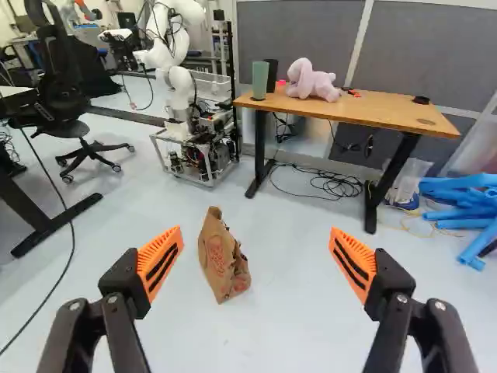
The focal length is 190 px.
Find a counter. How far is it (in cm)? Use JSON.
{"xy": [381, 117], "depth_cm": 86.4}
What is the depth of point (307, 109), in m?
0.92
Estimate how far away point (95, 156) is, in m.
1.72
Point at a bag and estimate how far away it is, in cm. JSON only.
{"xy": [223, 260], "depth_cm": 87.2}
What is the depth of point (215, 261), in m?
0.92
